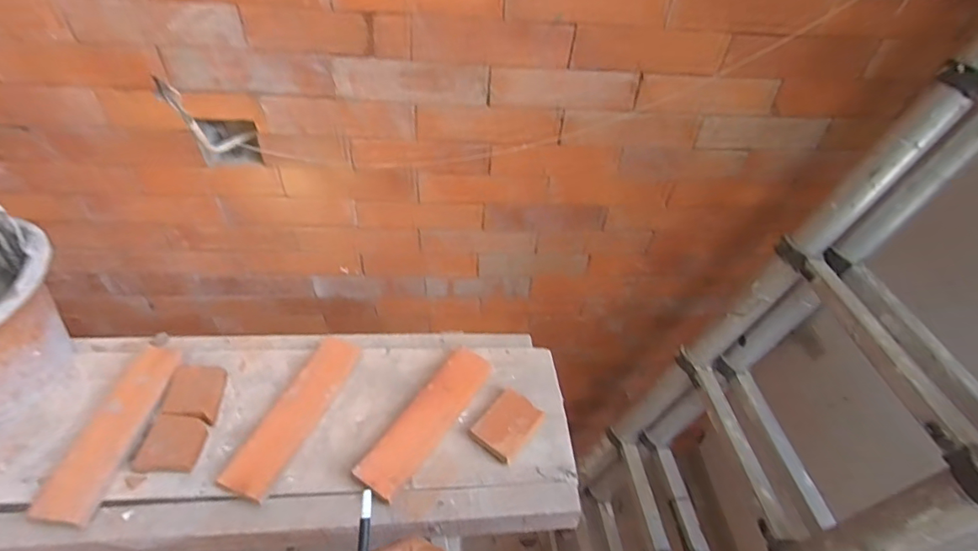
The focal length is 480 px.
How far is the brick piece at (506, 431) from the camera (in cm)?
63.0
